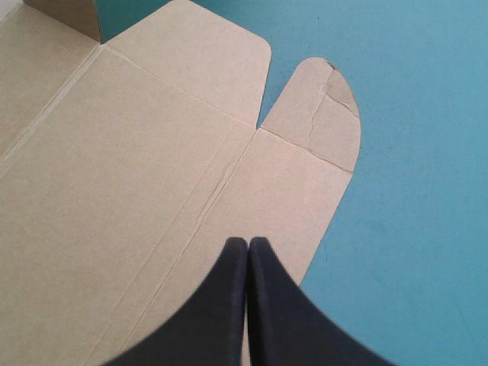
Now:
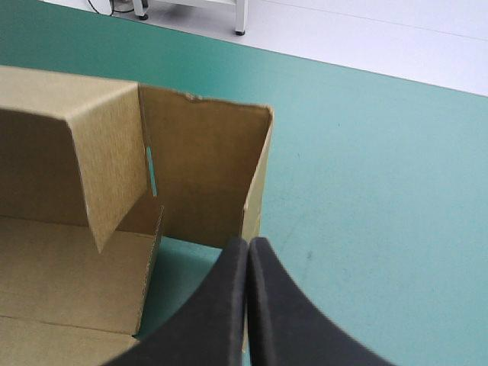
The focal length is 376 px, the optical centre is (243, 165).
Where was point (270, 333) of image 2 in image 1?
on the gripper
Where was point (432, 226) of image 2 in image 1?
[463, 106]
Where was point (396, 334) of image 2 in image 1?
[408, 217]
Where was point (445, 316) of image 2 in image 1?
[465, 201]
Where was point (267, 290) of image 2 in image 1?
on the gripper
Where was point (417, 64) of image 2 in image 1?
out of view
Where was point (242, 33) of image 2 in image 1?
out of view
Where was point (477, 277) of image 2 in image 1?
out of view
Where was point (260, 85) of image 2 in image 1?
out of view
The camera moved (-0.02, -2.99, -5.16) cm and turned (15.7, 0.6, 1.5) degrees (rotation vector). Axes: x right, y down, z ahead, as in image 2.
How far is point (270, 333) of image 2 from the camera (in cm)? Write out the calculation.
Match in image 1: it moves with the camera, so can't triangulate
Depth ≈ 7.0 cm
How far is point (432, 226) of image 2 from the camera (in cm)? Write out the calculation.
Match in image 1: (463, 106)
Lens distortion: small
Corrected for the turn = (463, 106) rotated by (-15.7, -0.6, -1.5) degrees = (456, 204)
Shift in x = 456 - 432 = 24 px
Pixels from centre = 456 - 243 = 213 px
Depth = (focal length * move right - pixels from centre * move ahead) / shift = (376 * (-0.02) - 213 * (-5.16)) / 24 = (-7.52 - (-1099.08)) / 24 = 1091.56 / 24 = 45.5 cm
